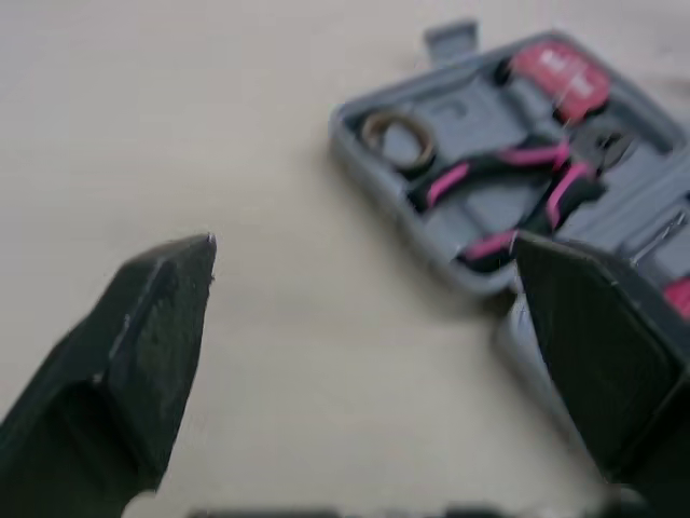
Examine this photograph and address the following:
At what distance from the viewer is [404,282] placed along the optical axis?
0.624 ft

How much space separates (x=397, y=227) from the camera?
0.21 metres

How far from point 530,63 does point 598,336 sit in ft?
0.88

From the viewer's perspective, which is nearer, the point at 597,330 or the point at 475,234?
the point at 597,330

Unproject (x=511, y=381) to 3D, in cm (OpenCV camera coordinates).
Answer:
(6.5, 4.8, 16.6)

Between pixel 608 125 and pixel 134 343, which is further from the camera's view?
pixel 608 125

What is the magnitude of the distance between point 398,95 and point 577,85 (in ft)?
0.39

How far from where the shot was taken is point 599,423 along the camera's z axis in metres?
0.07

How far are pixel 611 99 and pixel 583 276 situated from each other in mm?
259

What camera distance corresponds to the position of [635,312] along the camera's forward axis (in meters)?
0.06

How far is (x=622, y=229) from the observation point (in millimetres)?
212

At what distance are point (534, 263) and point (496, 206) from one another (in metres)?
0.13

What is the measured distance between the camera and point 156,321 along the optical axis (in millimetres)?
64

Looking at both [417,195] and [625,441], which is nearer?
[625,441]

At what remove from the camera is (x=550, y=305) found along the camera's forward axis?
3.26 inches

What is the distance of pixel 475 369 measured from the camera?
6.63 inches

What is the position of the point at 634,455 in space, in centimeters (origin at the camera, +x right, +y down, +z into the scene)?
(4.3, 2.9, 6.2)
